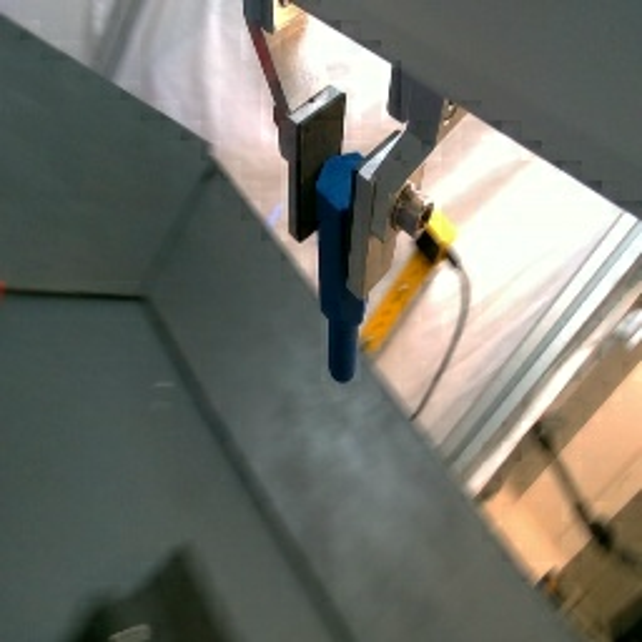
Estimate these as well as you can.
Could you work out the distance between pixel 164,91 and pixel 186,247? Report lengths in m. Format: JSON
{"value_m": 0.392}
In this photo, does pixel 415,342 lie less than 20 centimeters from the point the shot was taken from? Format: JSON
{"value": false}
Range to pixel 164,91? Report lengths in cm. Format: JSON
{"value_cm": 82.4}
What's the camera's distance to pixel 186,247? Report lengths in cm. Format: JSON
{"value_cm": 58.5}
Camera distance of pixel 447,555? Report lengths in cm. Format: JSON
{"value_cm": 46.4}
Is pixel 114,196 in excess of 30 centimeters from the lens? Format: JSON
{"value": true}
